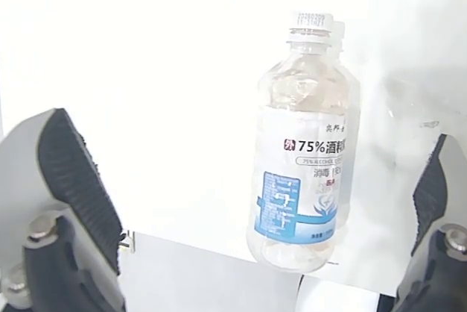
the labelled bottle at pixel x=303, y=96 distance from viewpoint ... 9 in.
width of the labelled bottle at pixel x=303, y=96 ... 2 in.
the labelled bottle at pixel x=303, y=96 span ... 7 in.
